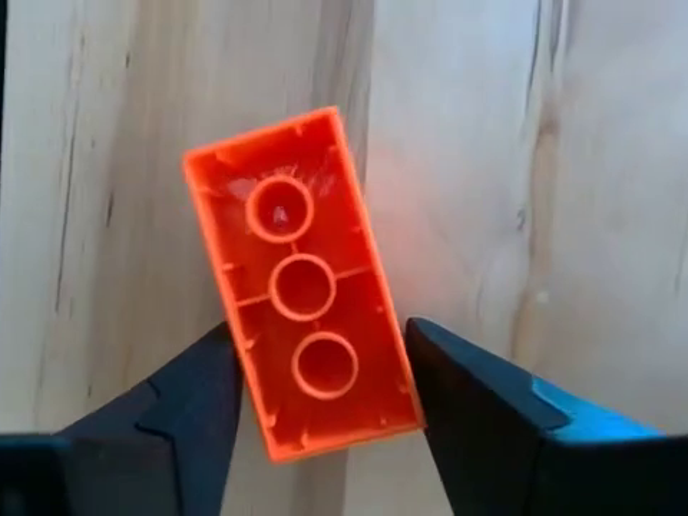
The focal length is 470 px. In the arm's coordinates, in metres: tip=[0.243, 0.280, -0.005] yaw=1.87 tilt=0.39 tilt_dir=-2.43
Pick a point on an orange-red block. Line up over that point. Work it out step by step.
Orange-red block: at (303, 287)
Going straight down, the gripper lands at: (333, 338)
Error right in the picture ≈ -0.003 m
Error up in the picture ≈ 0.014 m
Picture right, in the arm's axes = (cos(yaw), sin(yaw)) = (cos(1.87), sin(1.87)) = (-0.295, 0.956)
Picture up, in the arm's axes = (-sin(yaw), cos(yaw)) = (-0.956, -0.295)
Move = error right × picture right + error up × picture up = -0.003 × (-0.295, 0.956) + 0.014 × (-0.956, -0.295) = (-0.012, -0.007) m
Target = tip + move = (0.243, 0.280) + (-0.012, -0.007) = (0.231, 0.273) m
Length of the move = √((-0.012)² + (-0.007)²) = 0.014 m
Lined up to begin with (within 0.02 m)? 0.014 < 0.02, so yes
